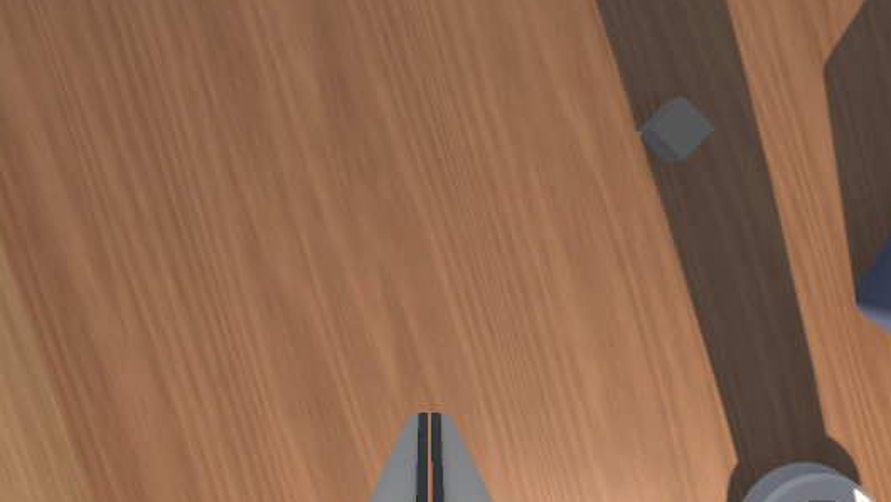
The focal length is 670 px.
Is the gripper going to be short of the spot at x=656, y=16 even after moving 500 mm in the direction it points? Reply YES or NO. NO.
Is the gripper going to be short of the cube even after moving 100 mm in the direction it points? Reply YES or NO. YES.
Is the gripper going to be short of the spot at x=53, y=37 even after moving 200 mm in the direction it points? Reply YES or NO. YES.
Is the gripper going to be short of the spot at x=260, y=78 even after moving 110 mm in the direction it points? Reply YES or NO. YES.
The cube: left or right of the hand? Right.
